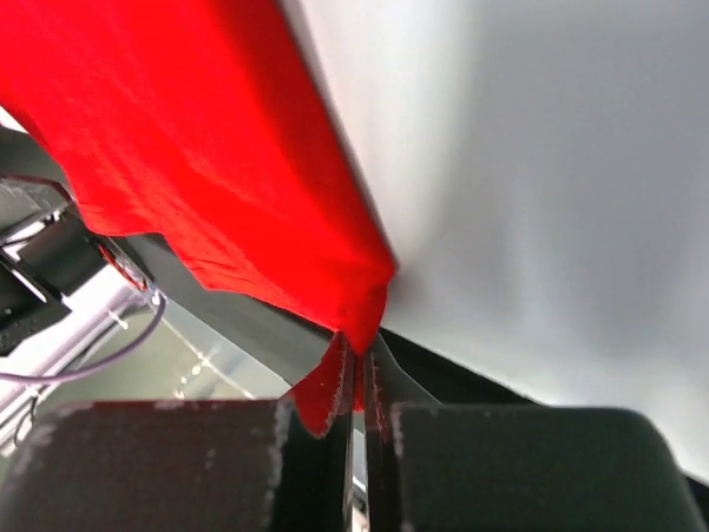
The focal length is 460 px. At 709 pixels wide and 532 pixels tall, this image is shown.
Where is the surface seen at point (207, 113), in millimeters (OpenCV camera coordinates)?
(-36, -37, 114)

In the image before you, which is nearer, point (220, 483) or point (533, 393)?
point (220, 483)

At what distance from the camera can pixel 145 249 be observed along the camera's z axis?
0.359 m

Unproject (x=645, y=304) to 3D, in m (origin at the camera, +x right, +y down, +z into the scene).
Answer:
(0.048, 0.006, 0.074)

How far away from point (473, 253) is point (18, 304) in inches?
17.88

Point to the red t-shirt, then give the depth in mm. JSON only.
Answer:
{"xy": [205, 162], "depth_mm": 134}

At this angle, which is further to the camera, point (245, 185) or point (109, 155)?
point (109, 155)

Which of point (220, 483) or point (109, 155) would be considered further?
point (109, 155)

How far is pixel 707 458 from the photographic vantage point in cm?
9.2

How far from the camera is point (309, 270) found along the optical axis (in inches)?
5.43

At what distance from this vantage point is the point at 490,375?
0.132 m

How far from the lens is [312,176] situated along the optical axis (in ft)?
0.354

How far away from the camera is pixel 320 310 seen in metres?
0.146

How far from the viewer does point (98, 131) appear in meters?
0.182

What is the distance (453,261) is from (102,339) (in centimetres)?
95.3

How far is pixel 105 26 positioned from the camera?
115 mm

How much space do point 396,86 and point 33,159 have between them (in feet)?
0.746

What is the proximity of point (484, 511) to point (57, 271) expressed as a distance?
0.492 meters
